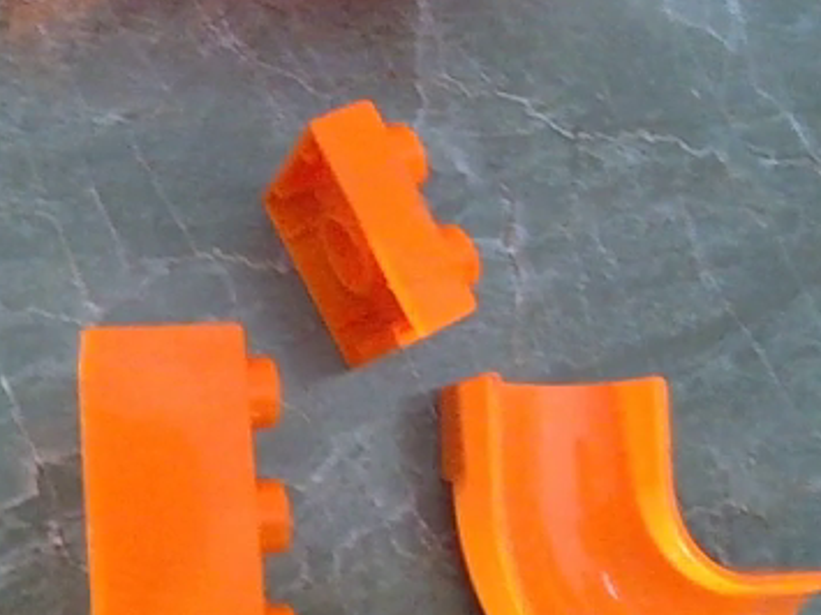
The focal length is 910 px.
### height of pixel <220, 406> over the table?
3.1 cm

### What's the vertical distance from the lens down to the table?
14.0 cm

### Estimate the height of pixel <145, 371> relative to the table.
3.1 cm

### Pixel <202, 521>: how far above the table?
3.1 cm

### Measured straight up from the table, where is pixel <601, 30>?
0.0 cm

